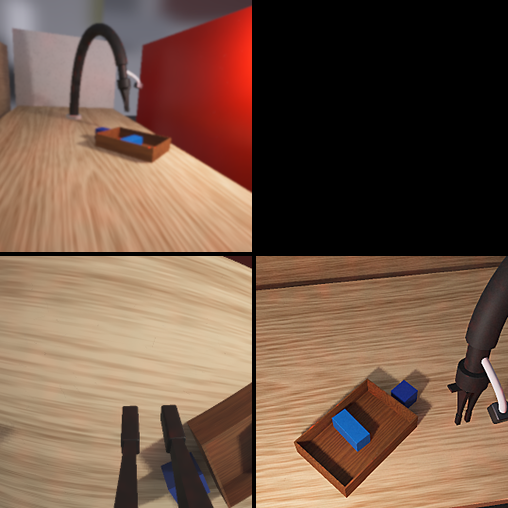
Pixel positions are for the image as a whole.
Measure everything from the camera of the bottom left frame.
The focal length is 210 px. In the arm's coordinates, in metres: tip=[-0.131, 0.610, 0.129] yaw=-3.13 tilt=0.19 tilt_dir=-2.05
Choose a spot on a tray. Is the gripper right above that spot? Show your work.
Tray: at (247, 440)
Where the gripper would land: (132, 366)
Offset right in the image ≈ 0.167 m
Offset up in the image ≈ -0.118 m
Image right, in the arm's axes = (cos(yaw), sin(yaw)) = (cos(-3.13), sin(-3.13)) = (-1.000, -0.012)
Image up, in the arm's axes = (-sin(yaw), cos(yaw)) = (0.012, -1.000)
Move = offset right · image right + offset up · image up = 0.167 · (-1.000, -0.012) + (-0.118) · (0.012, -1.000) = (-0.168, 0.116) m
New position = tip + move = (-0.131, 0.610) + (-0.168, 0.116) = (-0.299, 0.726) m
Length of the move = √((-0.168)² + 0.116²) = 0.204 m
Lined up (within 0.02 m)? 0.204 ≥ 0.02, so no
